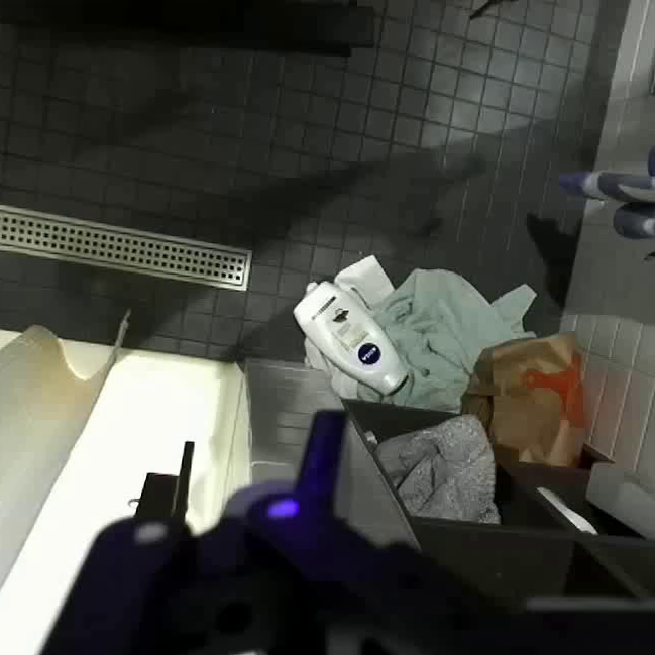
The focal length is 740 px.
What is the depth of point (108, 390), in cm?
118.7
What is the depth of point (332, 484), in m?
0.13
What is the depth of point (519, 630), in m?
0.08
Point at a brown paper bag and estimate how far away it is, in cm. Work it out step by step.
Pixel: (523, 397)
Endpoints: (519, 340), (527, 462)
Span in pixels = √((527 - 519)² + (462 - 340)²) = 122 px
True span ≈ 20.5 cm
Distance = focal length × true span / span in pixels = 740 × 20.5 / 122 = 124.3 cm
